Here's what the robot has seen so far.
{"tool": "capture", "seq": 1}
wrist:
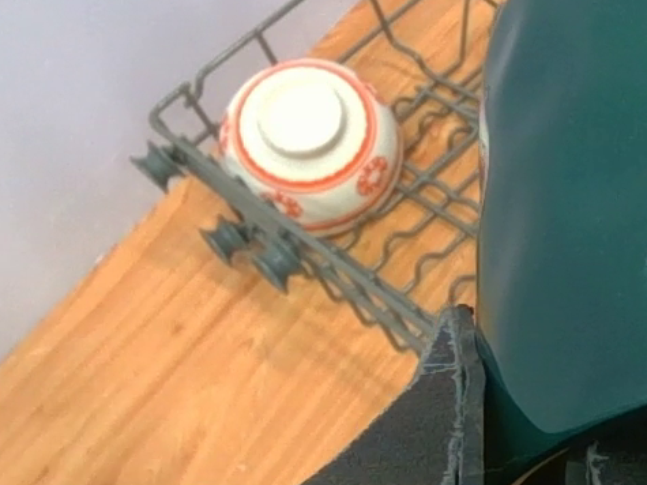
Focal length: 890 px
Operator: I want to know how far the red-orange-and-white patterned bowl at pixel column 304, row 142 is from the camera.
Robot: 51.7 cm
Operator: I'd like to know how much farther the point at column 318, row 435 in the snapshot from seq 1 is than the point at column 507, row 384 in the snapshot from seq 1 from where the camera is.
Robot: 37.7 cm
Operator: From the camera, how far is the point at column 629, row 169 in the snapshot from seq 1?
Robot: 10.4 cm
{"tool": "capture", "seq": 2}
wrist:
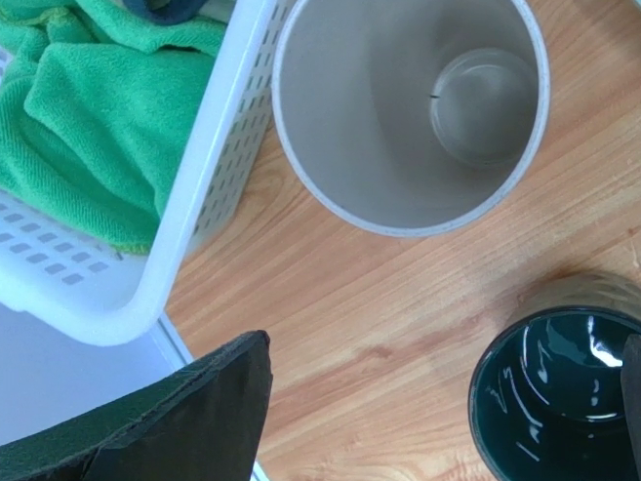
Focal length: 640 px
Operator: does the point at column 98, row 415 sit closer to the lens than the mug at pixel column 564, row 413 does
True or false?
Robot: true
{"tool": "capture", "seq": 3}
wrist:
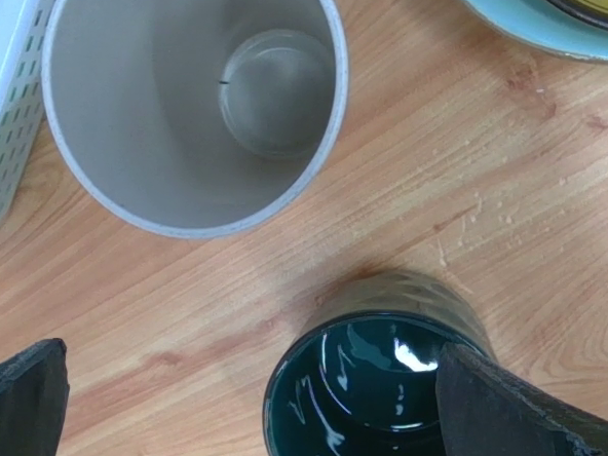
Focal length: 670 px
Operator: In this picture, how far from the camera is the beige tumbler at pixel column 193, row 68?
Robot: 28.1 cm
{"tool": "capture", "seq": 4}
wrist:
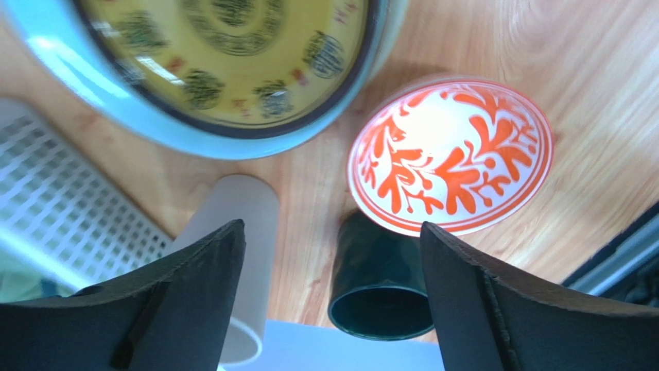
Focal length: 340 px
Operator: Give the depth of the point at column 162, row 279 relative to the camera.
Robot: 8.1 cm
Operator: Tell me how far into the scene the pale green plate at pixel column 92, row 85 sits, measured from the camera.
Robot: 18.8 cm
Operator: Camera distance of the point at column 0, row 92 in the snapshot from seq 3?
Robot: 21.8 cm
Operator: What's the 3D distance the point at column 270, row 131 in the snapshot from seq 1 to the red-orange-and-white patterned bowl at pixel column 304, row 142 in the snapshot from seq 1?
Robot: 2.1 cm
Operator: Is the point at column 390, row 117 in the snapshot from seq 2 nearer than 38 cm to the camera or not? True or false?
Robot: true
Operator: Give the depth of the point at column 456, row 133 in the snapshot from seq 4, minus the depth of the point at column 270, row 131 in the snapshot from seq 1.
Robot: -29.7 cm
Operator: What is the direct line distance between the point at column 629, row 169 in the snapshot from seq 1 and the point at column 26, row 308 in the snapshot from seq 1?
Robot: 55.6 cm
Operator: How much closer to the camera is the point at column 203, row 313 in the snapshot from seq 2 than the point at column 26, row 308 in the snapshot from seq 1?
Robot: 21.4 cm
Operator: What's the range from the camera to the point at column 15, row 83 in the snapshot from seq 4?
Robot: 24.2 cm
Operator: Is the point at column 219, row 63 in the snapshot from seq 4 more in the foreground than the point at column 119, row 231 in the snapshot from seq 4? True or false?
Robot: true
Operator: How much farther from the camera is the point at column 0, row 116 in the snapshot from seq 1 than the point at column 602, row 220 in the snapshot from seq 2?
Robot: 27.4 cm
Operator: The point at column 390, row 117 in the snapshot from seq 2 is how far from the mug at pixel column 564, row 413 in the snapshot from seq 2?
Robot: 16.7 cm
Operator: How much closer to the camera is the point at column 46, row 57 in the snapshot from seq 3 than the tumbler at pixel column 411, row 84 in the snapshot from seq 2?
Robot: 10.7 cm
